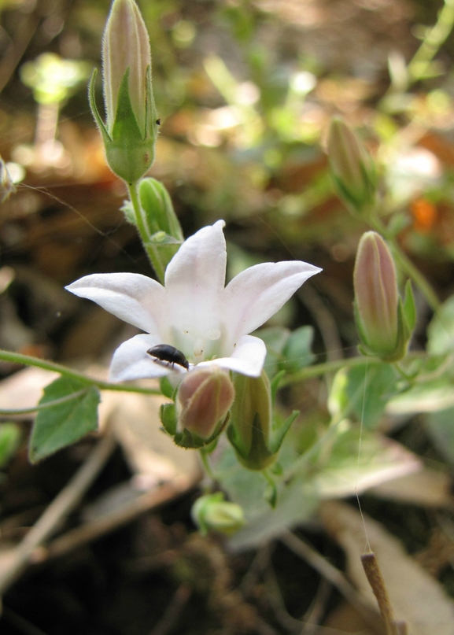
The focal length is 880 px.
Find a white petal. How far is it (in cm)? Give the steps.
Pixel: (197, 279)
Edges: (183, 329), (209, 226)
Span in the image = √((209 − 183)² + (329 − 226)²) = 106 px
Actual span ≈ 1.1 cm
Depth = focal length × actual span / span in the image = 880 × 1.1 / 106 = 9.1 cm
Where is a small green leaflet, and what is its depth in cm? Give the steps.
Pixel: (64, 417)
Edges: (31, 461), (87, 384)
Span in the image = √((87 − 31)² + (461 − 384)²) = 95 px
Actual span ≈ 1.1 cm
Depth = focal length × actual span / span in the image = 880 × 1.1 / 95 = 10.2 cm
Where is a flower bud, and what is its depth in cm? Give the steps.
Pixel: (380, 300)
Edges: (367, 231), (391, 360)
Span in the image = √((391 − 367)² + (360 − 231)²) = 131 px
Actual span ≈ 1.4 cm
Depth = focal length × actual span / span in the image = 880 × 1.4 / 131 = 9.4 cm
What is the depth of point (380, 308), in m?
0.10
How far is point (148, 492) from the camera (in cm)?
13.2
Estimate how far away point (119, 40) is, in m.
0.09
